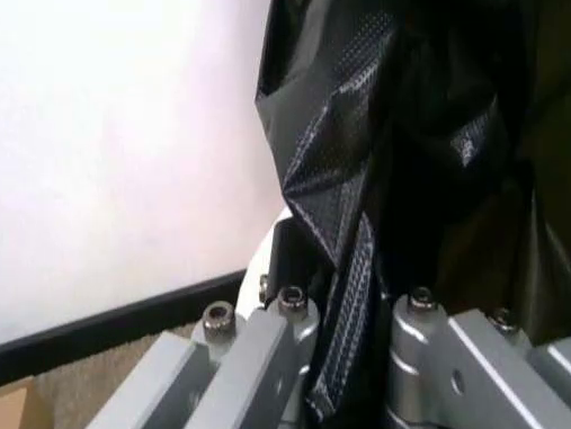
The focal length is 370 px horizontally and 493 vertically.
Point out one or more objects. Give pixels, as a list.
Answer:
- bag [385,132]

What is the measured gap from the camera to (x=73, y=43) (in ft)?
1.121

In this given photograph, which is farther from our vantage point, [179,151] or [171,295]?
[171,295]

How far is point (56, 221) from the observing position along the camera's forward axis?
0.416m

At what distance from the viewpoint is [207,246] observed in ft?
1.589

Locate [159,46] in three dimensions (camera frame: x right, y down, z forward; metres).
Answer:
(-0.123, -0.124, 0.361)

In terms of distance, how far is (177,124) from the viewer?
0.401 m

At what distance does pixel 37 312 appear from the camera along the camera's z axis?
46.4 centimetres

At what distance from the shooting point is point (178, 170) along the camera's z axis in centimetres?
42.6

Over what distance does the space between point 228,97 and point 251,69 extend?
3.5 centimetres

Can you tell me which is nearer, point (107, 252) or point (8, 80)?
point (8, 80)

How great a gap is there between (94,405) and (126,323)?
0.271ft

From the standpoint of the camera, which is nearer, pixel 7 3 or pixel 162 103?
pixel 7 3

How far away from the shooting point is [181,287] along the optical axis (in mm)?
506

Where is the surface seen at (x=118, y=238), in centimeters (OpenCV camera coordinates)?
(-20.0, 2.1, 44.5)

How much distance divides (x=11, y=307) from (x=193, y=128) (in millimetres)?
280

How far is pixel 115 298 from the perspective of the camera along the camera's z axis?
1.591ft

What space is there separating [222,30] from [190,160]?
116mm
